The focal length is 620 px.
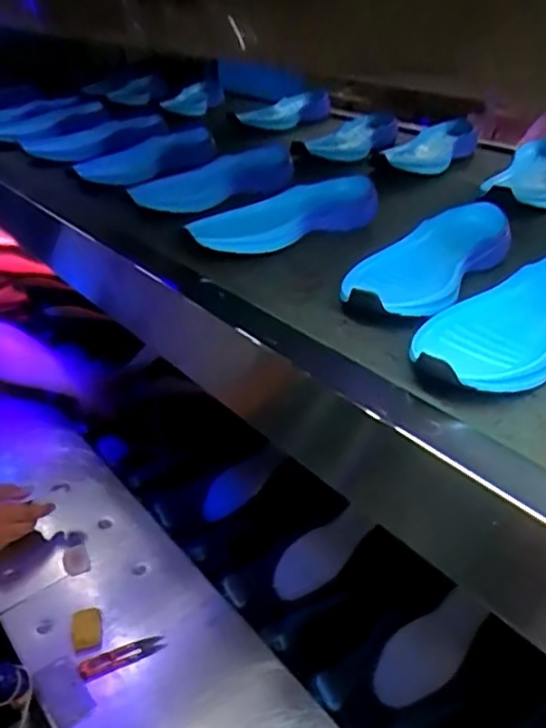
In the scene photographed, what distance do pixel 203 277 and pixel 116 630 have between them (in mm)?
450

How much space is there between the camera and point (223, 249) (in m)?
0.68

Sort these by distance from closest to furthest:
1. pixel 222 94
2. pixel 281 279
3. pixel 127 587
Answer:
1. pixel 281 279
2. pixel 127 587
3. pixel 222 94

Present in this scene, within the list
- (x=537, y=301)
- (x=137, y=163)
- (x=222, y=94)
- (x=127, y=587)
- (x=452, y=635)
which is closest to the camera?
(x=537, y=301)

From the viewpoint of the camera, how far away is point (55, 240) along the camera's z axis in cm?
93.8

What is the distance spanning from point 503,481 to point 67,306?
117.4 cm

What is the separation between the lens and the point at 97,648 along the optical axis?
0.74 m

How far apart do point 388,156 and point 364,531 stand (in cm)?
58.1

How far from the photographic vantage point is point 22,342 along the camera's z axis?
1237mm

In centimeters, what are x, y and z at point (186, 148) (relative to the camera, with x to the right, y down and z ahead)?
(-14.3, -35.4, 102.9)

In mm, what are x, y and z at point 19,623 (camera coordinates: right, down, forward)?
(-328, 336, 787)

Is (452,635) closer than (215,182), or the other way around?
(452,635)

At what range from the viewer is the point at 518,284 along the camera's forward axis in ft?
1.82

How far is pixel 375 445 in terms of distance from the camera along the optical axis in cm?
53.6

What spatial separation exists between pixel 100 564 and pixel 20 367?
1.736 ft

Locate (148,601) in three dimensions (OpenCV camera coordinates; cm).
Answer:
(-16.5, 31.6, 81.1)

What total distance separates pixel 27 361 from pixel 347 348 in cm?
89.9

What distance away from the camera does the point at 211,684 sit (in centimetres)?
71.1

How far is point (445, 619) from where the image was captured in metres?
0.76

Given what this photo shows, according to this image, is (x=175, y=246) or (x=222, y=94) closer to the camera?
(x=175, y=246)

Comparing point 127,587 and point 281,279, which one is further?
point 127,587

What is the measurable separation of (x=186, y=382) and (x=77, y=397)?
0.25 m

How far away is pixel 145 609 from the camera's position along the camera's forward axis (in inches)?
31.36
